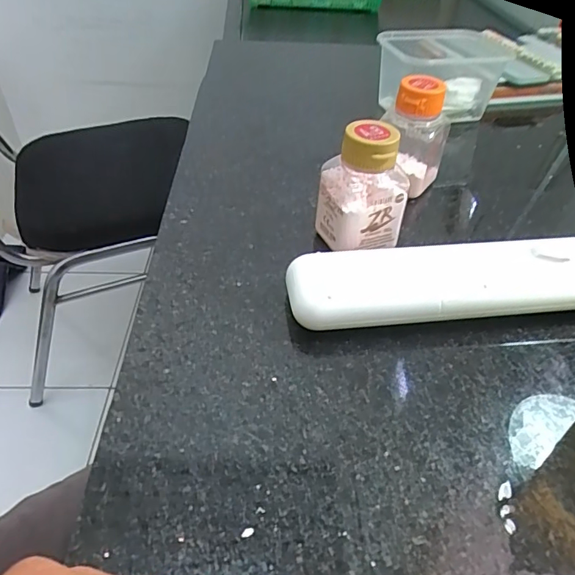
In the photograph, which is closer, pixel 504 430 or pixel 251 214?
pixel 504 430

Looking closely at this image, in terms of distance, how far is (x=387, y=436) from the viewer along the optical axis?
20.2 cm

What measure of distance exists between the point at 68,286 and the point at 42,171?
1.707 ft

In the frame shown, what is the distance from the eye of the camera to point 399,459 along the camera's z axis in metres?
0.20

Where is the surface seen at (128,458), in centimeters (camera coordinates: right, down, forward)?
(-6.3, 6.8, 19.1)

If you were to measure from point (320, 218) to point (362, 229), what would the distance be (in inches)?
1.35

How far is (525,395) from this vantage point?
220 mm

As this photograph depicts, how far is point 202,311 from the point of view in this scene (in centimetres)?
25.1

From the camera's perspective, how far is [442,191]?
48.0cm

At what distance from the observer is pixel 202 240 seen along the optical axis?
0.961 ft

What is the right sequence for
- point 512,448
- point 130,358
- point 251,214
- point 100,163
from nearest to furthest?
point 512,448 → point 130,358 → point 251,214 → point 100,163

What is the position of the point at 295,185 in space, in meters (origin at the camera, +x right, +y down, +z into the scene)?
(0.006, -0.073, 0.346)

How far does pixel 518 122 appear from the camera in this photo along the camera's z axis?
487 mm

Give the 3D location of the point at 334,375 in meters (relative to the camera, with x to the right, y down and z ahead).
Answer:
(0.022, 0.041, 0.225)

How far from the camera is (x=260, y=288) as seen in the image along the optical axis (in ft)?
0.87

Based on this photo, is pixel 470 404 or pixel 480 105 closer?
pixel 470 404

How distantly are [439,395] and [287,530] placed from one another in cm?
9.0

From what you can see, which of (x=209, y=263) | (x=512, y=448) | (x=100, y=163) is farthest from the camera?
(x=100, y=163)

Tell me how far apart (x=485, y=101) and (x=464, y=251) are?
0.793 ft

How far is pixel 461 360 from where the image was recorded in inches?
9.19

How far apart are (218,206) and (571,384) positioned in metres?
0.23

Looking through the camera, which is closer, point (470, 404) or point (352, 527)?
point (352, 527)

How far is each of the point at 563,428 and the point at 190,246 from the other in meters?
0.21
